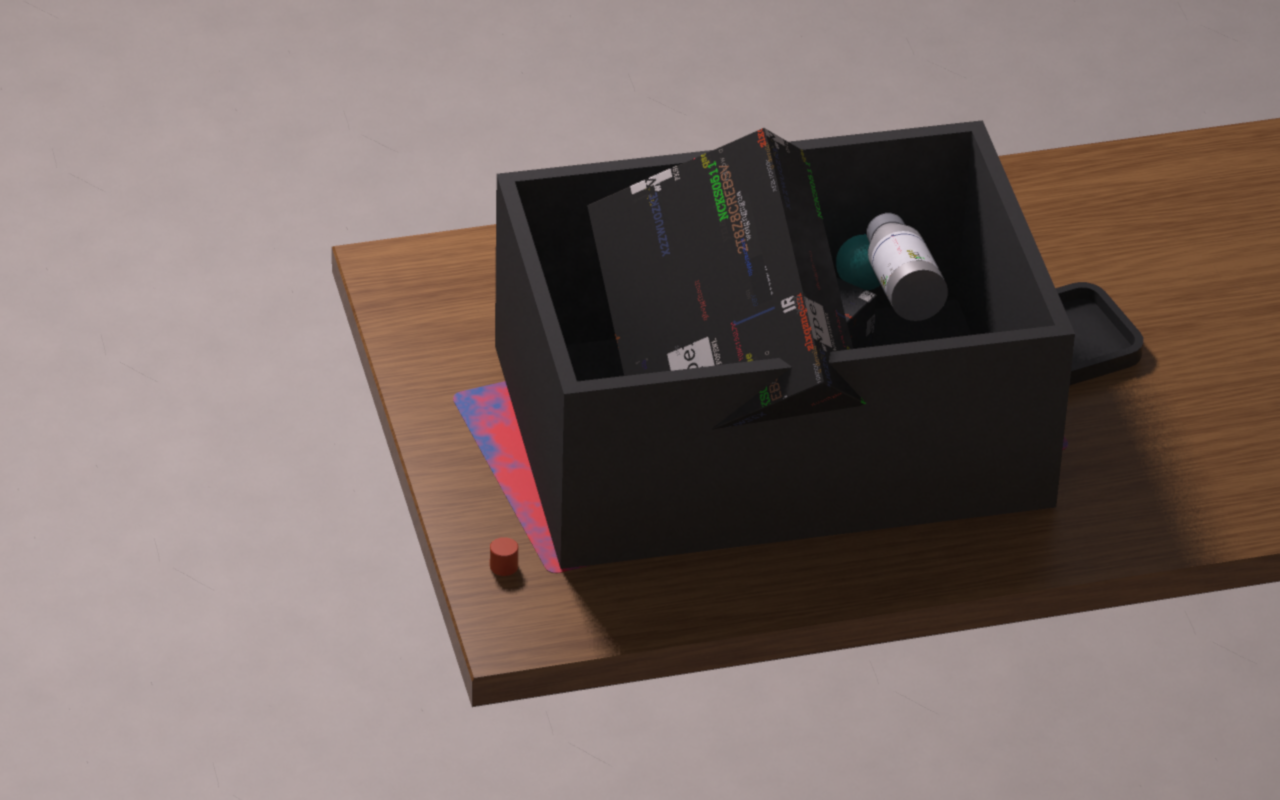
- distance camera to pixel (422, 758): 451 cm
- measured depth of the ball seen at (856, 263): 379 cm
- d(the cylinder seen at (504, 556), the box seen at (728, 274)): 26 cm
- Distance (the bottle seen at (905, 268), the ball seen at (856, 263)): 10 cm
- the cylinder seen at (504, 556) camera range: 364 cm
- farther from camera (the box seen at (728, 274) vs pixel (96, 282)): Pixel (96, 282)
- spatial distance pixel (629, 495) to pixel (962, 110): 172 cm
